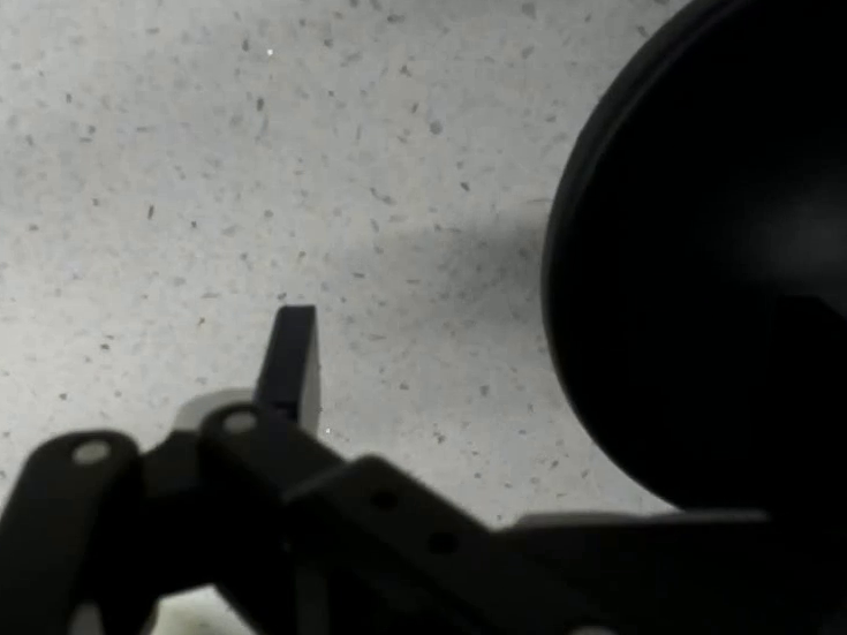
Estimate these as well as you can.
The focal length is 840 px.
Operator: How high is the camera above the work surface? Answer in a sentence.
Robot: The camera is 190 millimeters above the work surface.
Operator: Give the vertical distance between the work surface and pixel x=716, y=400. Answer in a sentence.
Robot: Measured up from the work surface, pixel x=716, y=400 is at 43 millimeters.
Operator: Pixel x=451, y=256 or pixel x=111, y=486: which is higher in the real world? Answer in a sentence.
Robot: Of pixel x=451, y=256 and pixel x=111, y=486, pixel x=111, y=486 is higher.
